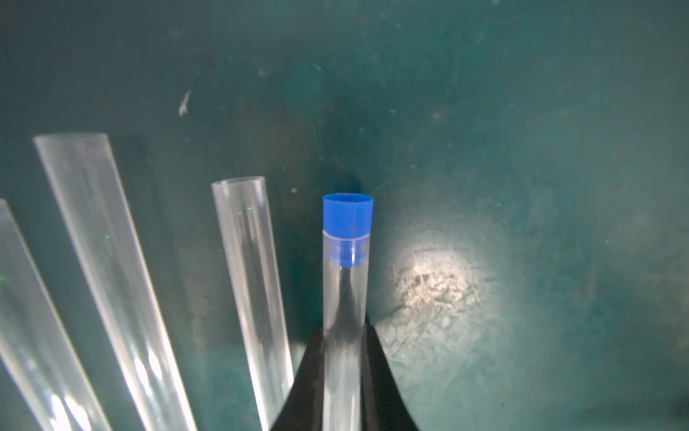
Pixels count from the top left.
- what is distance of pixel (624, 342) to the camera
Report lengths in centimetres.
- ~9.3 cm
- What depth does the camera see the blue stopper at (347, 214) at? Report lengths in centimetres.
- ~7.2 cm
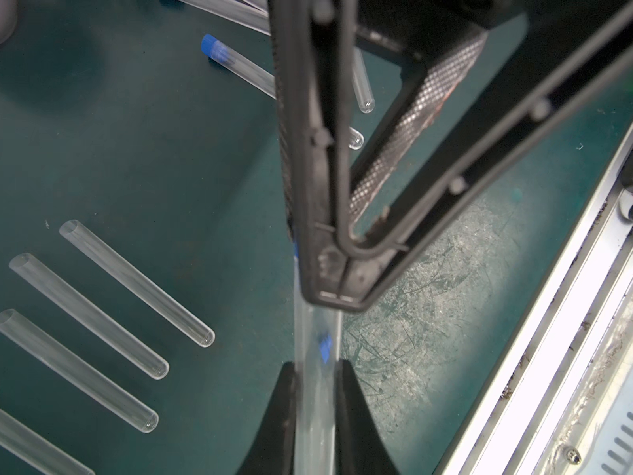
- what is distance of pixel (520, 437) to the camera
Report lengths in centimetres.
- ~21.8 cm
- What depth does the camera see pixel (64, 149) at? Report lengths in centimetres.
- ~22.3 cm
